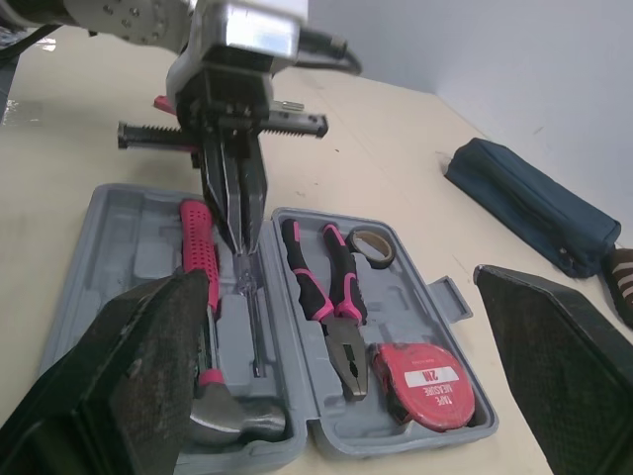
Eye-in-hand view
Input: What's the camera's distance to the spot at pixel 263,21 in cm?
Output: Around 15.8 cm.
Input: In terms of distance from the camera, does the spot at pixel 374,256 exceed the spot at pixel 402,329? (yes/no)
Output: yes
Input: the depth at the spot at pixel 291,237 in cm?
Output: It's roughly 30.9 cm from the lens.
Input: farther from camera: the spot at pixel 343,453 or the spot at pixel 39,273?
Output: That would be the spot at pixel 39,273.
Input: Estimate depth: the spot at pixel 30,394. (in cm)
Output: Roughly 5.6 cm from the viewpoint.
